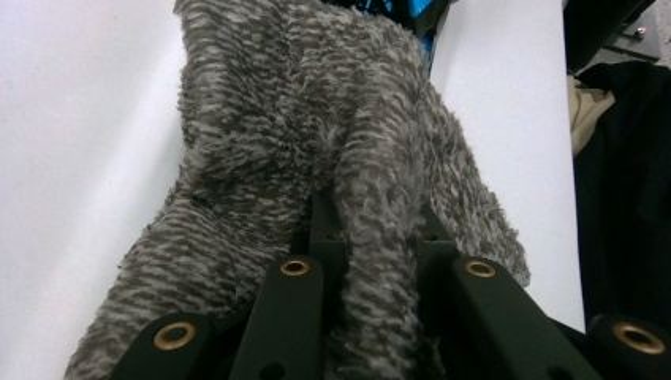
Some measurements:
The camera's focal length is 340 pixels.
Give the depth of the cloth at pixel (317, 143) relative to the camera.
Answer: 9.8cm
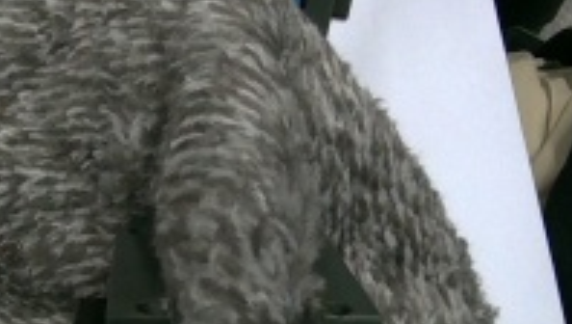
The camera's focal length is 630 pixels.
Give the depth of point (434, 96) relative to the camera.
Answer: 24.1cm
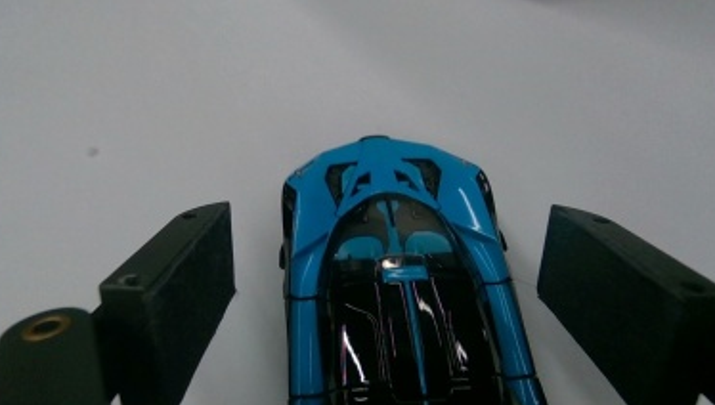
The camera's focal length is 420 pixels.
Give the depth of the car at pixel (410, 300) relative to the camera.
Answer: 10.7cm
